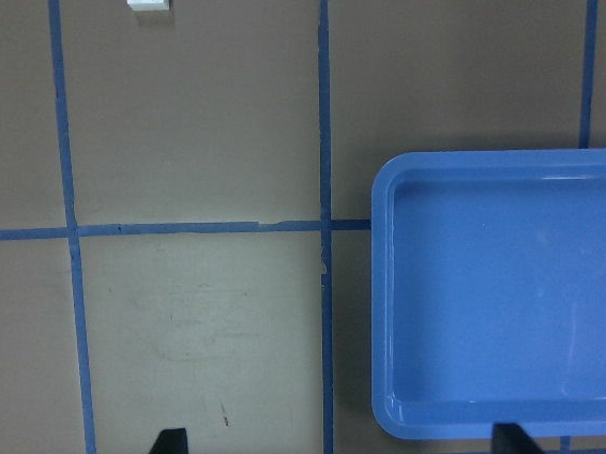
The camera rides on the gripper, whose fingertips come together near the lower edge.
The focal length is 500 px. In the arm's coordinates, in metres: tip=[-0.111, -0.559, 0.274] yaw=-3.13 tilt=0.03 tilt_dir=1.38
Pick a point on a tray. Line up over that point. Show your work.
Tray: at (504, 251)
Spot straight below the gripper: (313, 280)
Error right in the picture ≈ 0.165 m
Error up in the picture ≈ 0.026 m
Picture right, in the arm's axes = (cos(yaw), sin(yaw)) = (cos(-3.13), sin(-3.13)) = (-1.000, -0.012)
Picture up, in the arm's axes = (-sin(yaw), cos(yaw)) = (0.012, -1.000)
Move = error right × picture right + error up × picture up = 0.165 × (-1.000, -0.012) + 0.026 × (0.012, -1.000) = (-0.165, -0.028) m
Target = tip + move = (-0.111, -0.559) + (-0.165, -0.028) = (-0.276, -0.587) m
Length of the move = √((-0.165)² + (-0.028)²) = 0.167 m
Lined up to begin with (within 0.02 m)? 0.167 ≥ 0.02, so no
